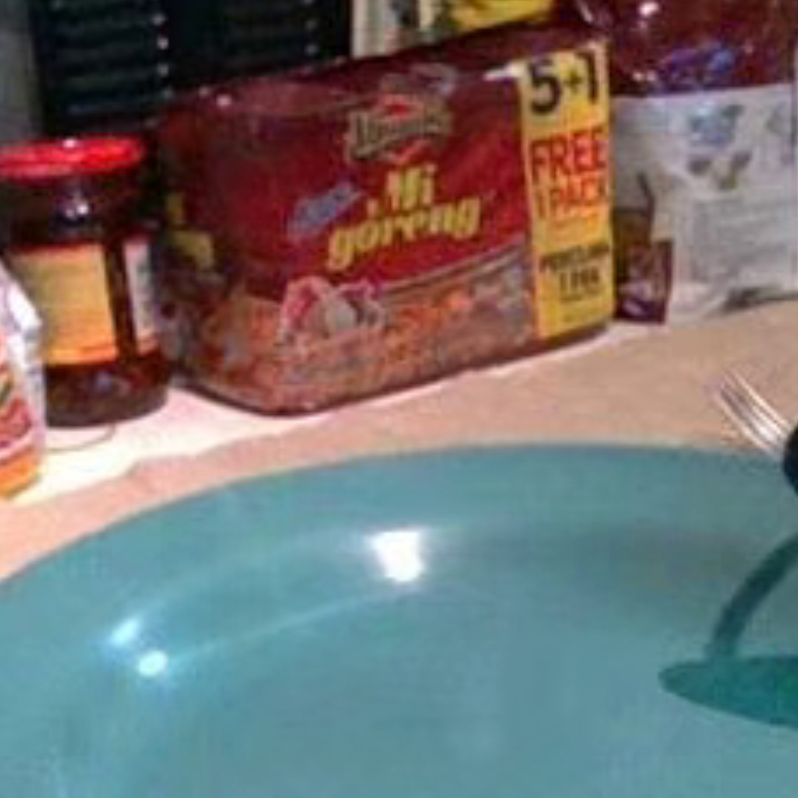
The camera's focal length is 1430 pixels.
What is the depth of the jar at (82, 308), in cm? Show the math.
Actual size: about 10.2 cm
Edge pixels: (65, 142), (94, 420)
Size in pixels = sqrt((94 - 65)^2 + (420 - 142)^2) = 280 px
Depth = focal length * actual size / size in pixels = 1430 * 10.2 / 280 = 52.1 cm
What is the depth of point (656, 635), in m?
0.313
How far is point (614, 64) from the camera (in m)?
0.564
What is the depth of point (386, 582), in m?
0.344
